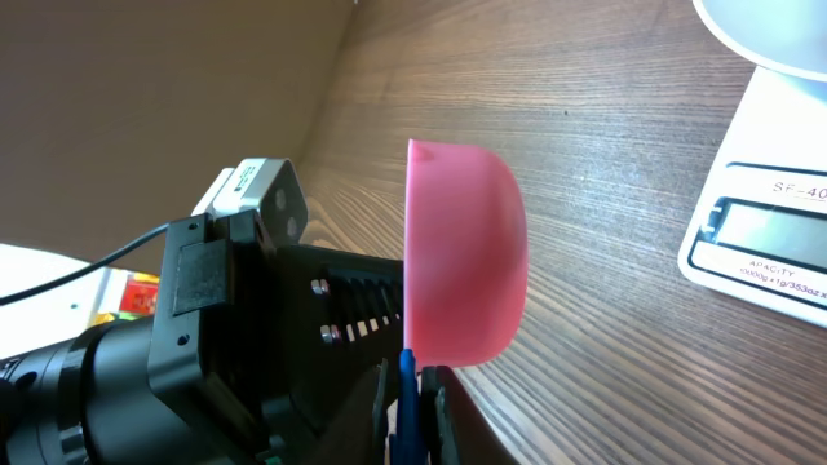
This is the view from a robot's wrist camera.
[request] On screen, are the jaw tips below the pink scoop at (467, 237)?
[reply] yes
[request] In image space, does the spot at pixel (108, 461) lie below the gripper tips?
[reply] yes
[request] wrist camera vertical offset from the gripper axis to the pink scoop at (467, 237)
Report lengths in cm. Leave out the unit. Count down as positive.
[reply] -2.3
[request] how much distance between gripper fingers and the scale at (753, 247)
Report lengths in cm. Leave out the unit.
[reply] 19.0
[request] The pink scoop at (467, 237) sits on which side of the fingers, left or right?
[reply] right
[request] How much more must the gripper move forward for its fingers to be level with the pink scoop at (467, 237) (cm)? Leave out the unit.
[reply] 3.1
